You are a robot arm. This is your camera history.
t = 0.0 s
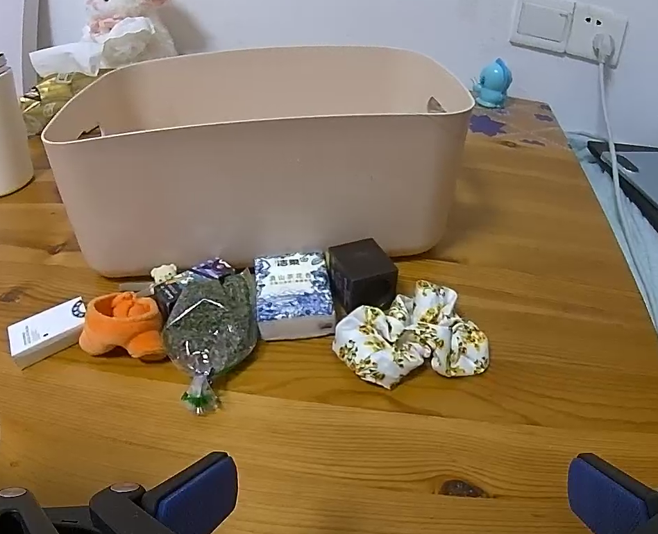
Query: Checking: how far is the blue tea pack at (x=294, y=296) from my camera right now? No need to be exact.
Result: 31cm
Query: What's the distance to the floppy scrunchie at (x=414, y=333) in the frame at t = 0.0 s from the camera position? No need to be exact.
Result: 29cm
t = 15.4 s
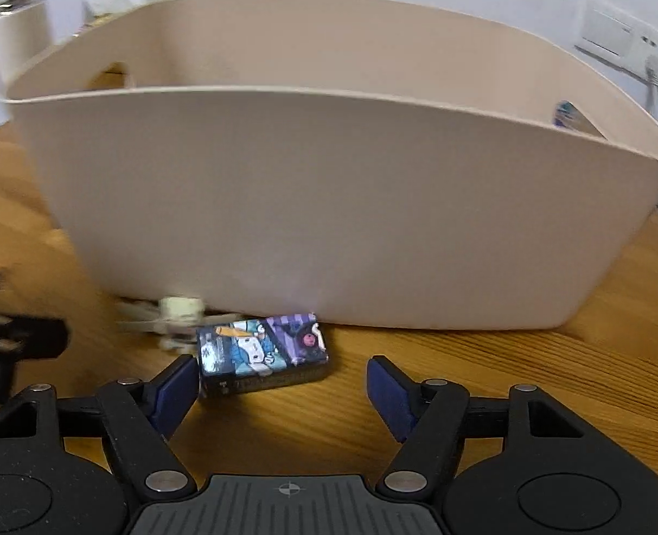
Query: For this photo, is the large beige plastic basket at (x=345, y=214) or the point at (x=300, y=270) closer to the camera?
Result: the large beige plastic basket at (x=345, y=214)
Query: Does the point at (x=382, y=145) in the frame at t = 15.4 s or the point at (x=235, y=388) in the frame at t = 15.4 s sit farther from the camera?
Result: the point at (x=235, y=388) in the frame at t = 15.4 s
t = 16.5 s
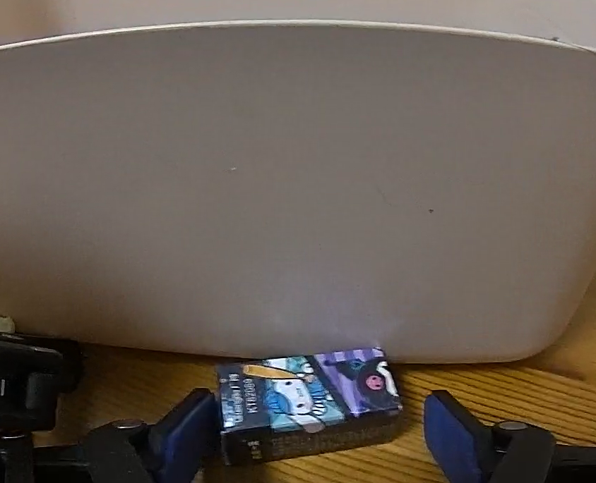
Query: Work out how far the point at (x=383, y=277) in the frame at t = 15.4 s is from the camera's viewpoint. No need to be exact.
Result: 15cm
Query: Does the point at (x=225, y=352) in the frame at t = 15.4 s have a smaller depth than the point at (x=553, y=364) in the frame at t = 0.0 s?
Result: yes
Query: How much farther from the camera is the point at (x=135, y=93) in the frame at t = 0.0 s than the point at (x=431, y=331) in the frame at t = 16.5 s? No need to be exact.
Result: 30cm
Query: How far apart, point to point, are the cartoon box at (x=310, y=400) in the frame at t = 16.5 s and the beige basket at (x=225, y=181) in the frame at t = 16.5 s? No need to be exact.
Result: 6cm
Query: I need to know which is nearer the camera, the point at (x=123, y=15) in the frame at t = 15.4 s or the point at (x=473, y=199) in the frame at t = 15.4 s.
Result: the point at (x=473, y=199) in the frame at t = 15.4 s
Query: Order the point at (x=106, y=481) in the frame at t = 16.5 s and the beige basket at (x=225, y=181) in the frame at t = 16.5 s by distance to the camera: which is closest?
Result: the point at (x=106, y=481) in the frame at t = 16.5 s
